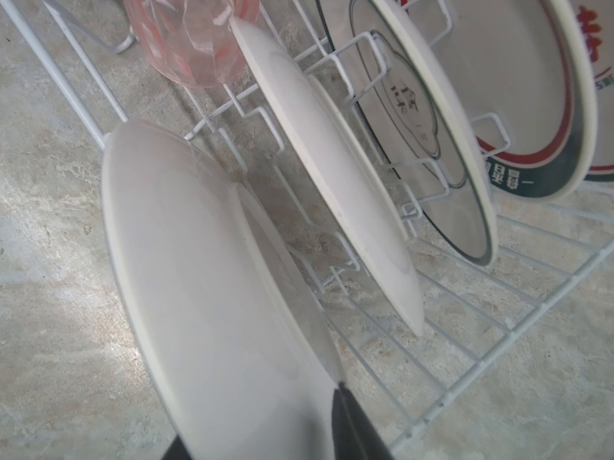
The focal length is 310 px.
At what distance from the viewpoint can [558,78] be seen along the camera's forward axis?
0.456ft

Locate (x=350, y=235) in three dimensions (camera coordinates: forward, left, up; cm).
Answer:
(10.3, -1.3, -0.2)

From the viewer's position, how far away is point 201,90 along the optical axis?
0.235m

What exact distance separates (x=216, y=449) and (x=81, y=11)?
0.280 meters

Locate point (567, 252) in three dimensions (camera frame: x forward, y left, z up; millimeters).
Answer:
(355, -272, -22)

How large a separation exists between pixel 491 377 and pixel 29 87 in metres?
0.474

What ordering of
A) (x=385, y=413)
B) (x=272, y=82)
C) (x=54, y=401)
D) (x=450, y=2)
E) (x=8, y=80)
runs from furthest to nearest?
(x=385, y=413) > (x=54, y=401) > (x=8, y=80) > (x=450, y=2) > (x=272, y=82)

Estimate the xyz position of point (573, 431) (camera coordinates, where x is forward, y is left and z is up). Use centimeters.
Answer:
(37.7, -29.6, -21.1)

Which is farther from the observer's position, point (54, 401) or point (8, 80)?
point (54, 401)

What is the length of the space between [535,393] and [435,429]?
124 millimetres

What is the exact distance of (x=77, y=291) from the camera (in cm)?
22.1

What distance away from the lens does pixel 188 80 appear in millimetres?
206

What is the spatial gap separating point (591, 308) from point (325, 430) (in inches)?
16.37

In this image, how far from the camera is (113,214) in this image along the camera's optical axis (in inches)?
2.64

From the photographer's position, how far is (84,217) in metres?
0.218

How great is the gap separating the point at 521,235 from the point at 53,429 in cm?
45.0

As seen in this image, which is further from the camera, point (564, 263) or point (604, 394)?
point (604, 394)

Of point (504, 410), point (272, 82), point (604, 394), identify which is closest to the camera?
point (272, 82)

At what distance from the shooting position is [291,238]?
0.265 m

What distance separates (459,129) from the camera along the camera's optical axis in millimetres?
115

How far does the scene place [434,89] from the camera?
110 mm

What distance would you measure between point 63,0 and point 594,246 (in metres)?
0.533

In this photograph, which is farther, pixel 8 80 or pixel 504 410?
pixel 504 410
